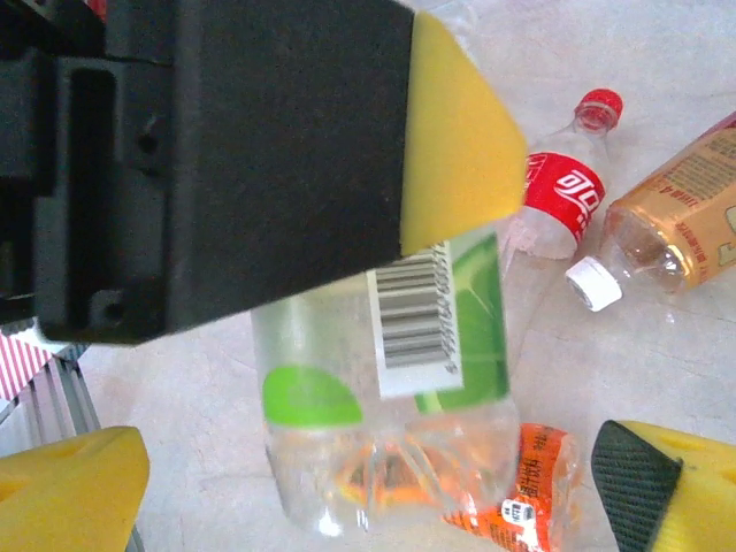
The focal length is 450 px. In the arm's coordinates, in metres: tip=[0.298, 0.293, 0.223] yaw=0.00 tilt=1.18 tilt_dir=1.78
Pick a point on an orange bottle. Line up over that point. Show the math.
Orange bottle: at (680, 219)
Spot straight below the gripper: (369, 447)
Error right in the image ≈ 0.113 m
Error up in the image ≈ 0.140 m
Image right, in the arm's axes = (cos(yaw), sin(yaw)) = (cos(0.00), sin(0.00)) = (1.000, 0.000)
Image up, in the arm's axes = (-sin(yaw), cos(yaw)) = (0.000, 1.000)
Move = error right × image right + error up × image up = 0.113 × (1.000, 0.000) + 0.140 × (0.000, 1.000) = (0.113, 0.140) m
Goal = tip + move = (0.298, 0.293) + (0.113, 0.140) = (0.411, 0.433) m
Length of the move = √(0.113² + 0.140²) = 0.180 m
Lined up to begin with (within 0.02 m)? 0.180 ≥ 0.02, so no
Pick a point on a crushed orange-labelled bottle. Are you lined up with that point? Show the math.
Crushed orange-labelled bottle: at (529, 483)
Spot straight below the gripper: (369, 447)
Error right in the image ≈ 0.006 m
Error up in the image ≈ 0.023 m, after correcting for the viewing angle (in raw pixels, the point is below the landing spot)
Image right, in the arm's axes = (cos(yaw), sin(yaw)) = (cos(0.00), sin(0.00)) = (1.000, 0.000)
Image up, in the arm's axes = (-sin(yaw), cos(yaw)) = (0.000, 1.000)
Move = error right × image right + error up × image up = 0.006 × (1.000, 0.000) + 0.023 × (0.000, 1.000) = (0.006, 0.023) m
Goal = tip + move = (0.298, 0.293) + (0.006, 0.023) = (0.304, 0.316) m
Length of the move = √(0.006² + 0.023²) = 0.024 m
Lined up (within 0.02 m)? 0.024 ≥ 0.02, so no
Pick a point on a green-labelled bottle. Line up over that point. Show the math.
Green-labelled bottle: at (392, 380)
Spot straight below the gripper: (369, 447)
Error right in the image ≈ 0.010 m
Error up in the image ≈ 0.008 m
Image right, in the arm's axes = (cos(yaw), sin(yaw)) = (cos(0.00), sin(0.00)) = (1.000, 0.000)
Image up, in the arm's axes = (-sin(yaw), cos(yaw)) = (0.000, 1.000)
Move = error right × image right + error up × image up = 0.010 × (1.000, 0.000) + 0.008 × (0.000, 1.000) = (0.010, 0.008) m
Goal = tip + move = (0.298, 0.293) + (0.010, 0.008) = (0.308, 0.301) m
Length of the move = √(0.010² + 0.008²) = 0.013 m
Lined up to begin with (within 0.02 m)? 0.013 < 0.02, so yes
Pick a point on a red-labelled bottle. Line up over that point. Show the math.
Red-labelled bottle: at (559, 190)
Spot straight below the gripper: (369, 447)
Error right in the image ≈ 0.065 m
Error up in the image ≈ 0.192 m
Image right, in the arm's axes = (cos(yaw), sin(yaw)) = (cos(0.00), sin(0.00)) = (1.000, 0.000)
Image up, in the arm's axes = (-sin(yaw), cos(yaw)) = (0.000, 1.000)
Move = error right × image right + error up × image up = 0.065 × (1.000, 0.000) + 0.192 × (0.000, 1.000) = (0.065, 0.192) m
Goal = tip + move = (0.298, 0.293) + (0.065, 0.192) = (0.363, 0.485) m
Length of the move = √(0.065² + 0.192²) = 0.203 m
Lined up to begin with (within 0.02 m)? 0.203 ≥ 0.02, so no
